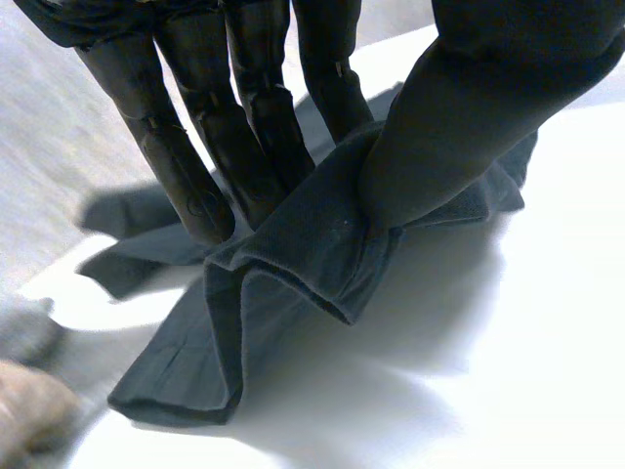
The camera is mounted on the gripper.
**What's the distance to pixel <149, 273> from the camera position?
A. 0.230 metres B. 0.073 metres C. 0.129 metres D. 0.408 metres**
D. 0.408 metres

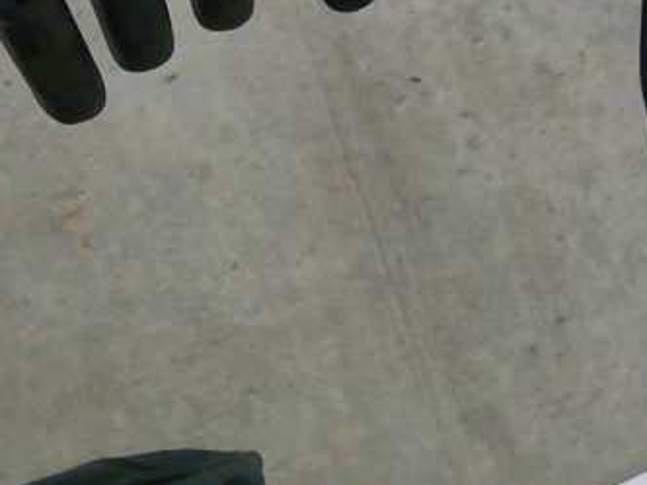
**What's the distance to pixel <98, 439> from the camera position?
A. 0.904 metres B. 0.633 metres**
B. 0.633 metres

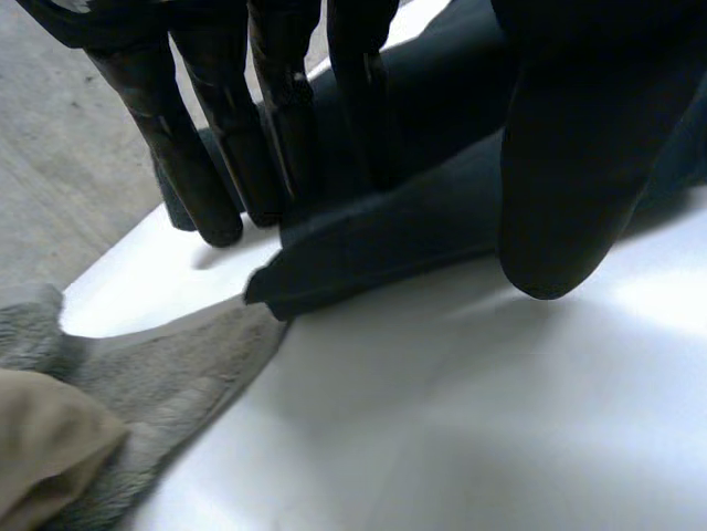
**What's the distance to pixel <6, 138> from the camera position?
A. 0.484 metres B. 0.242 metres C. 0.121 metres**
A. 0.484 metres

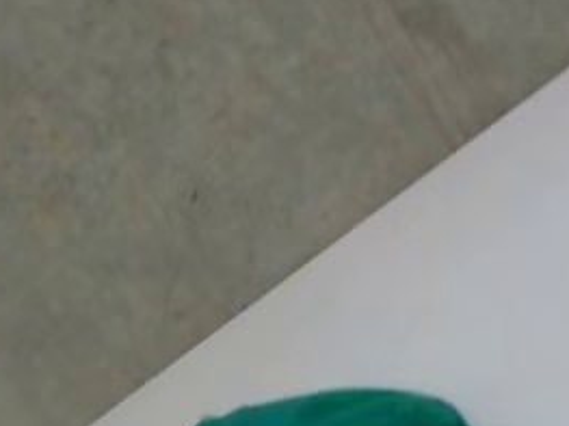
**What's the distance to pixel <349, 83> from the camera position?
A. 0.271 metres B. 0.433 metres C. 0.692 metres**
C. 0.692 metres

